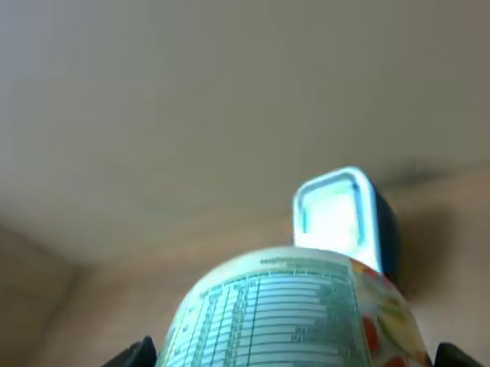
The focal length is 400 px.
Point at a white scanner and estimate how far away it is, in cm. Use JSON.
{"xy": [343, 219], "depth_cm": 37.3}
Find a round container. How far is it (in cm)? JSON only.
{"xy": [274, 346], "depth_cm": 6.9}
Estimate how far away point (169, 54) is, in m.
0.38
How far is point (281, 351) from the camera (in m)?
0.07
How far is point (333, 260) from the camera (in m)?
0.09
